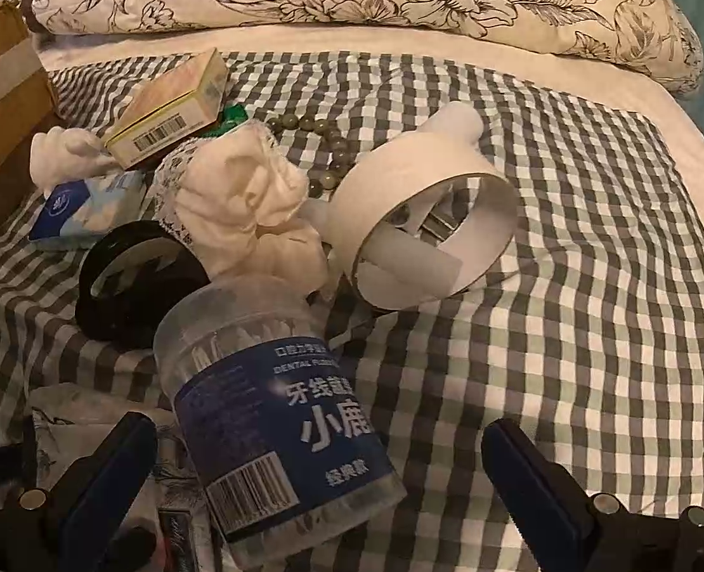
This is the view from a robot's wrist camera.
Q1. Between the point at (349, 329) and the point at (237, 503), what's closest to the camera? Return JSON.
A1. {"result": "point at (237, 503)"}

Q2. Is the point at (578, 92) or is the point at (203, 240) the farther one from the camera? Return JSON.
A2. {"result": "point at (578, 92)"}

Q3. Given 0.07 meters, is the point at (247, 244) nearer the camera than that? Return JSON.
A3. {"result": false}

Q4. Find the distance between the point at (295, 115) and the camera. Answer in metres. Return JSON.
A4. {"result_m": 0.273}

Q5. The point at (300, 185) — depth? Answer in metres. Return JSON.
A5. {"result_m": 0.147}

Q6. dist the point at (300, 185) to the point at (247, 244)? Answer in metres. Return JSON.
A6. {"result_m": 0.031}

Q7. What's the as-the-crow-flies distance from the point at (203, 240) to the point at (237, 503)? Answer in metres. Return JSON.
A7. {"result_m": 0.093}

